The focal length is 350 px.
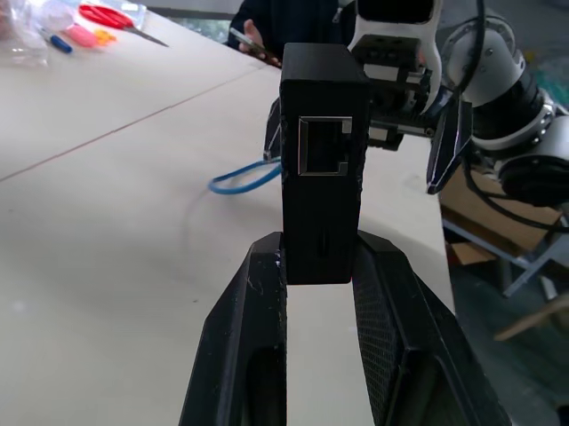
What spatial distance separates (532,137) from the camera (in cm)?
28.4

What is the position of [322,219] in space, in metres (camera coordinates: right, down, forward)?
(0.010, 0.001, 0.092)

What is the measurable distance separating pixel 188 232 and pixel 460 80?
231 millimetres

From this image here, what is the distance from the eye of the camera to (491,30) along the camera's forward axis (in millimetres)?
243

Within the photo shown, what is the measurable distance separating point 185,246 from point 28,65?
30.6 centimetres

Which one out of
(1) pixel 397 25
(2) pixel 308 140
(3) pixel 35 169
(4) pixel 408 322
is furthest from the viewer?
(3) pixel 35 169

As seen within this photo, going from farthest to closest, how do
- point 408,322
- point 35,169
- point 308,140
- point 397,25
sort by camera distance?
point 35,169 > point 397,25 > point 308,140 > point 408,322

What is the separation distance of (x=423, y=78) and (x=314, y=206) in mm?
160

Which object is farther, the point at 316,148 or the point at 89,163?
the point at 89,163

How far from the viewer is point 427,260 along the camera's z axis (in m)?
0.35

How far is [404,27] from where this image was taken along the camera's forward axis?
7.85 inches

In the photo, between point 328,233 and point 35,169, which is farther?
point 35,169

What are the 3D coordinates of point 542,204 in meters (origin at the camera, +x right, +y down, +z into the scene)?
(0.228, -0.010, 0.308)

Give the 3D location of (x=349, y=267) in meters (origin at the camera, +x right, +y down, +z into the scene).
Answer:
(0.017, 0.014, 0.096)

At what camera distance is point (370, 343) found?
7.5 cm

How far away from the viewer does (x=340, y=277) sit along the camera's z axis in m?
0.10

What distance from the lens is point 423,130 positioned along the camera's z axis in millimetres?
206

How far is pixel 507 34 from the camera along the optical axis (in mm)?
248

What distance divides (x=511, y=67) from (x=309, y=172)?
0.26 metres

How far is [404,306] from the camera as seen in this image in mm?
66

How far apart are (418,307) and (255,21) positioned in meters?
1.04

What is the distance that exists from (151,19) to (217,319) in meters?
0.79
